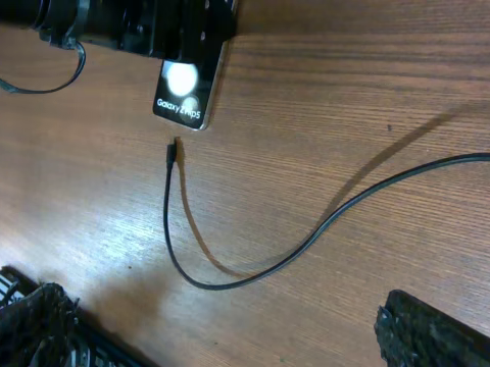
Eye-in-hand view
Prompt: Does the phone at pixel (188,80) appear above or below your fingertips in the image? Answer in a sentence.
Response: The phone at pixel (188,80) appears above the fingertips in the image.

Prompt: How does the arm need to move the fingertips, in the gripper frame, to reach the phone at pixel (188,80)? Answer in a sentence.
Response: To bring the fingertips to the phone at pixel (188,80), the gripper must move 4.0 centimetres to the left, 2.9 centimetres up and 25.9 centimetres forward.

